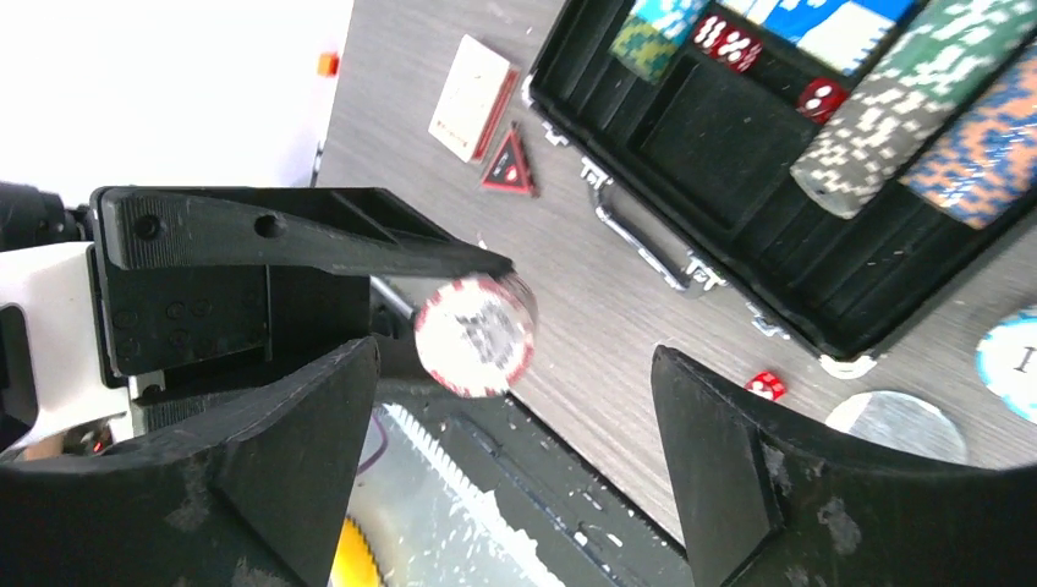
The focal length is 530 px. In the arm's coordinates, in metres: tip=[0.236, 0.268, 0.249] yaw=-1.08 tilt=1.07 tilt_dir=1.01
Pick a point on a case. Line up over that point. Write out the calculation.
Case: at (696, 140)
Going straight down, the gripper lands at: (775, 319)
Offset right in the picture ~ -0.046 m
Offset up in the picture ~ 0.115 m
Picture right, in the arm's axes = (cos(yaw), sin(yaw)) = (cos(-1.08), sin(-1.08)) = (0.471, -0.882)
Picture up, in the arm's axes = (-sin(yaw), cos(yaw)) = (0.882, 0.471)
Move = offset right * picture right + offset up * picture up = -0.046 * (0.471, -0.882) + 0.115 * (0.882, 0.471) = (0.080, 0.095) m
Goal = tip + move = (0.236, 0.268) + (0.080, 0.095) = (0.316, 0.363) m
Distance to move = sqrt(0.080**2 + 0.095**2) = 0.124 m
Already lined up (within 0.02 m)? 0.124 >= 0.02, so no
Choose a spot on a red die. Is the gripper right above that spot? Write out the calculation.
Red die: at (822, 97)
Going straight down, the gripper lands at: (775, 319)
Offset right in the picture ~ 0.031 m
Offset up in the picture ~ 0.120 m
Picture right, in the arm's axes = (cos(yaw), sin(yaw)) = (cos(-1.08), sin(-1.08)) = (0.471, -0.882)
Picture up, in the arm's axes = (-sin(yaw), cos(yaw)) = (0.882, 0.471)
Move = offset right * picture right + offset up * picture up = 0.031 * (0.471, -0.882) + 0.120 * (0.882, 0.471) = (0.120, 0.029) m
Goal = tip + move = (0.236, 0.268) + (0.120, 0.029) = (0.356, 0.297) m
Distance to move = sqrt(0.120**2 + 0.029**2) = 0.123 m
Lined up (within 0.02 m)? 0.123 >= 0.02, so no
